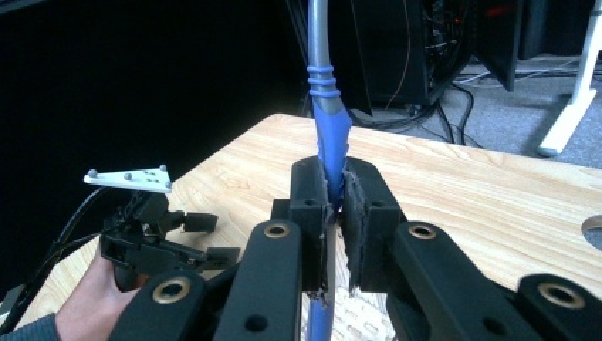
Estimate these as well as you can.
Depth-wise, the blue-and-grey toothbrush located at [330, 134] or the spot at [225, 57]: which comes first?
the blue-and-grey toothbrush located at [330, 134]
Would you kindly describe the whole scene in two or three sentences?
In the foreground, a black gripper with worn finger pads holds a long, thin blue-and-grey item over a pale wooden table. At the left, a person's hand holds another black gripper-like device with a white plate on top. Behind the table are grey carpet, black cables, a dark open-sided case and a white leg or stand, with a large black area at the upper left.
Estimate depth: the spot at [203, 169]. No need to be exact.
56 cm
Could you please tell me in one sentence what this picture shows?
A black two-fingered gripper holds a slim blue-and-grey object upright above a light wooden tabletop, with a hand and another black device at the left.
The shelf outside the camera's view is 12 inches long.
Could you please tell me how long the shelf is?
12 inches
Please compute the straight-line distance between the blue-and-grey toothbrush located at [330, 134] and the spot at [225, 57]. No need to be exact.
124 cm
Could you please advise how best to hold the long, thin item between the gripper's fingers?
Gently but firmly, around its handle
